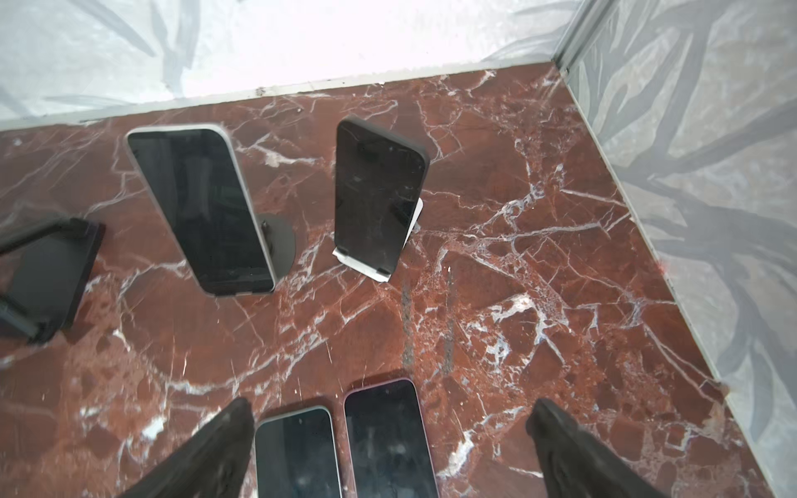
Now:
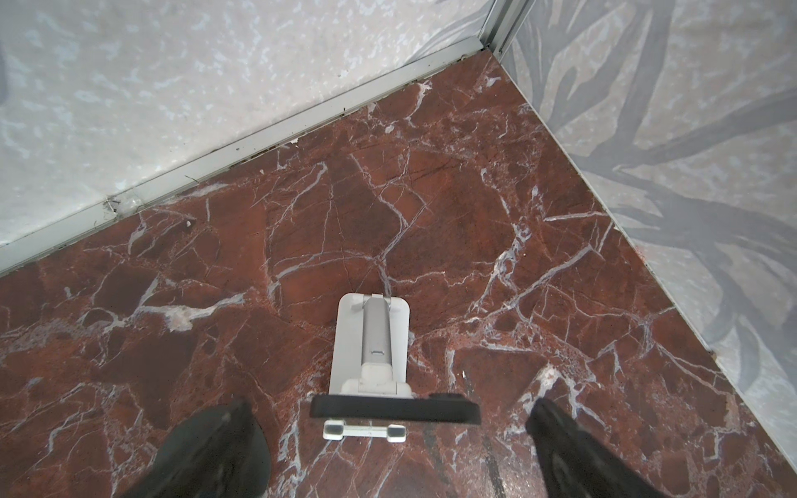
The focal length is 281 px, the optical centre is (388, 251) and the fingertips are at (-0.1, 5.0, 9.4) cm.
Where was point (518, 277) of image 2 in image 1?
[521, 222]
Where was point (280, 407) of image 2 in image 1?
[312, 233]
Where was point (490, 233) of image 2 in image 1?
[507, 183]
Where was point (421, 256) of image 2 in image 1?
[445, 179]
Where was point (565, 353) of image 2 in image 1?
[545, 293]
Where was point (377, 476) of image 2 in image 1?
[358, 305]
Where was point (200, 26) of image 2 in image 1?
out of view
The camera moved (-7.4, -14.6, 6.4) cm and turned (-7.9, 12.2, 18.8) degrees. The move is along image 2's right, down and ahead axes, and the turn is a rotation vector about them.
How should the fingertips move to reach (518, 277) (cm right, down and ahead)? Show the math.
In image 1: (521, 222)
Lens distortion: small
Corrected for the turn = (521, 222) rotated by (7.9, -12.2, -18.8) degrees = (436, 155)
Parallax in y = 155 - 277 = -122 px
Pixels from centre = 155 - 251 = -96 px
Depth = (focal length * move down - pixels from centre * move ahead) / parallax = (281 * (-14.6) - (-96) * 6.4) / (-122) = (-4102.6 - (-614.4)) / (-122) = -3488.2 / (-122) = 28.6 cm
Right of the camera = (x - centre x) * depth / focal length = (518 - 388) * 28.6 / 281 = 13.2 cm
Down from the camera = (y - centre y) * depth / focal length = (277 - 251) * 28.6 / 281 = 2.6 cm
From the fingertips = (right, down, depth) - fingertips = (13.2, 2.6, 28.6) - (-0.1, 5.0, 9.4) = (13.3, -2.4, 19.2) cm
Is that point where the fingertips would close? no
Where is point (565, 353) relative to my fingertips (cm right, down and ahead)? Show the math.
In image 1: (545, 293)
Lens distortion: small
Corrected for the turn = (545, 293) rotated by (7.9, -12.2, -18.8) degrees = (473, 214)
Parallax in y = 214 - 353 = -139 px
Pixels from centre = 214 - 251 = -37 px
Depth = (focal length * move down - pixels from centre * move ahead) / parallax = (281 * (-14.6) - (-37) * 6.4) / (-139) = (-4102.6 - (-236.8)) / (-139) = -3865.8 / (-139) = 27.8 cm
Right of the camera ≈ 17.7 cm
Down from the camera ≈ 9.5 cm
From the fingertips = (right, down, depth) - fingertips = (17.7, 9.5, 27.8) - (-0.1, 5.0, 9.4) = (17.8, 4.5, 18.4) cm
Is that point where the fingertips would close? no
